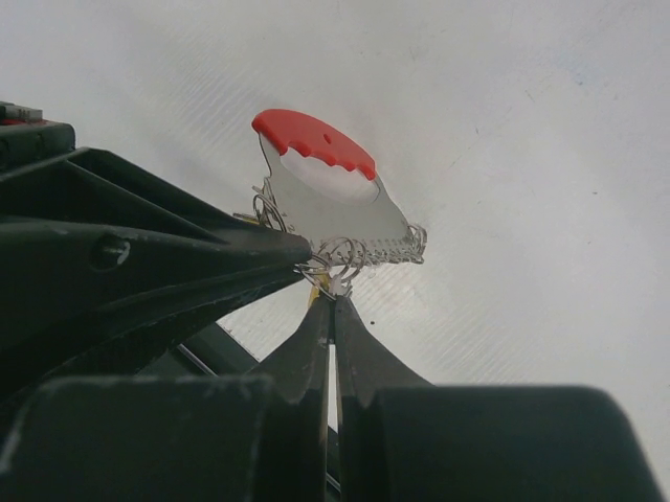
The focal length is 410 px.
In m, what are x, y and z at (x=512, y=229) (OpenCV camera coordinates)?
(0.127, -0.020, 0.293)

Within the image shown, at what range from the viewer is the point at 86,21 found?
0.259 m

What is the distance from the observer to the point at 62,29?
0.259 meters

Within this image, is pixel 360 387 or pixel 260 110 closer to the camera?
pixel 360 387

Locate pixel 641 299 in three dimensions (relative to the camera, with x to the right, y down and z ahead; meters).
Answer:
(0.231, 0.033, 0.307)

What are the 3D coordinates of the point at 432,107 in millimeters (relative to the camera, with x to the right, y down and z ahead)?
(66, -102, 278)

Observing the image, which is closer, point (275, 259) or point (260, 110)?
point (275, 259)

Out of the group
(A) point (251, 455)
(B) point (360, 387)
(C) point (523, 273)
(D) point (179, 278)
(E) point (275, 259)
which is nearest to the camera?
(A) point (251, 455)

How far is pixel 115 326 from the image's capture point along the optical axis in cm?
9.3

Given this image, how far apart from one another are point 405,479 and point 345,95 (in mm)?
275

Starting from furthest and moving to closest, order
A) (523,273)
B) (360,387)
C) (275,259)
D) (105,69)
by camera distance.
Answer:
(523,273), (105,69), (275,259), (360,387)

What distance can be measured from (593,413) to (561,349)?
1.055ft

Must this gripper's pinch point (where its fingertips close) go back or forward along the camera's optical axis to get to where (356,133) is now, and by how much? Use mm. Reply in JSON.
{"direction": "forward", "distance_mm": 128}

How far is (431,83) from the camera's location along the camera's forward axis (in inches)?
10.85

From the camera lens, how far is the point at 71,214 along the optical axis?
11.2 centimetres

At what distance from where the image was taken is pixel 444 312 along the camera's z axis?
29.9 cm

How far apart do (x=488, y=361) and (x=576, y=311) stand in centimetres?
7.6

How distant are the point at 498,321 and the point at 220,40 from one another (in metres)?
0.276

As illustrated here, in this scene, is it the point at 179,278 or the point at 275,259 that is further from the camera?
the point at 275,259

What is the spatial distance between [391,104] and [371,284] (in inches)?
4.94

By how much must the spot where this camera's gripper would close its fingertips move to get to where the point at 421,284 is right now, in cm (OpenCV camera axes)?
(6.3, 0.3, 14.6)

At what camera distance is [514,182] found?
28.9cm

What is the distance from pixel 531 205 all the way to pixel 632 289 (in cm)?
10.5

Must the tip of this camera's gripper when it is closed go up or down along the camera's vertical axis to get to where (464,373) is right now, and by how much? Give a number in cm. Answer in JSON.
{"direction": "down", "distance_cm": 7.1}

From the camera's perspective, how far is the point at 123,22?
0.853ft

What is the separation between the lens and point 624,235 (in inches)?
11.77

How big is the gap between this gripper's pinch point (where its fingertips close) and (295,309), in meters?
0.148
